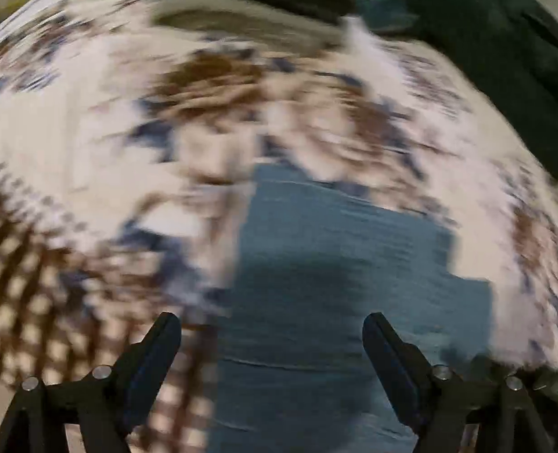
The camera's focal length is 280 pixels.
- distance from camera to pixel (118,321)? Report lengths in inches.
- Around 7.8 inches.
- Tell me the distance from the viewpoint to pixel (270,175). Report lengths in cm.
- 28.9 centimetres, roughly.
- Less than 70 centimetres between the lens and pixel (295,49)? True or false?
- true
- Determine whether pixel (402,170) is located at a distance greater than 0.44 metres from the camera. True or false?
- false
